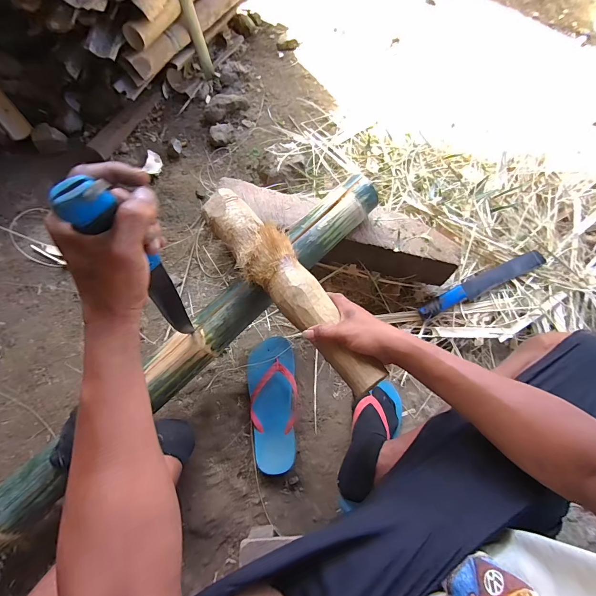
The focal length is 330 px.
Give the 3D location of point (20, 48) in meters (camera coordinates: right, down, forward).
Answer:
(-0.791, -0.711, 0.931)

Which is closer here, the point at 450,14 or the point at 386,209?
the point at 386,209

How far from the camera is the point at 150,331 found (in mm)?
735

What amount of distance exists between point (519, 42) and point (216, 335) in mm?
1836

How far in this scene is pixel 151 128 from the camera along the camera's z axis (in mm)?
1006

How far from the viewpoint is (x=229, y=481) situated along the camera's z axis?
656 mm

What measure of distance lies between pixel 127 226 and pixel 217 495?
60.9cm

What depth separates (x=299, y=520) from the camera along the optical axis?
2.135 feet

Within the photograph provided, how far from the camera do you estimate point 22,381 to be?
671 millimetres

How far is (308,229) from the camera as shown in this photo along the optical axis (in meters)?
0.64

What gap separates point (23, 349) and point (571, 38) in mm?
2237

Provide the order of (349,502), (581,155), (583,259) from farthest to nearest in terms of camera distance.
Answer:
(581,155)
(583,259)
(349,502)

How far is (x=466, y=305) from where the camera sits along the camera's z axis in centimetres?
81.2

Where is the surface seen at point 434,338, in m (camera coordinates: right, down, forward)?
(0.323, 0.097, 0.775)

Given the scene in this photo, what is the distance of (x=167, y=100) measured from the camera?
1.05 metres

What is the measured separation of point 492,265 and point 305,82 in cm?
87.2

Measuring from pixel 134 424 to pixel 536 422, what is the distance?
383 mm

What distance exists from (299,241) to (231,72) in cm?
79.0

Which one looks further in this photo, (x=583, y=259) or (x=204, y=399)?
(x=583, y=259)

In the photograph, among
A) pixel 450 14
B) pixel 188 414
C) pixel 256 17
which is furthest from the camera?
pixel 450 14

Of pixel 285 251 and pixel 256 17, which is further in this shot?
pixel 256 17

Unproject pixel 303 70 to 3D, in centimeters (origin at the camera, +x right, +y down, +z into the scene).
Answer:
(1.8, -80.1, 115.1)

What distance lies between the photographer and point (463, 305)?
80.7 cm
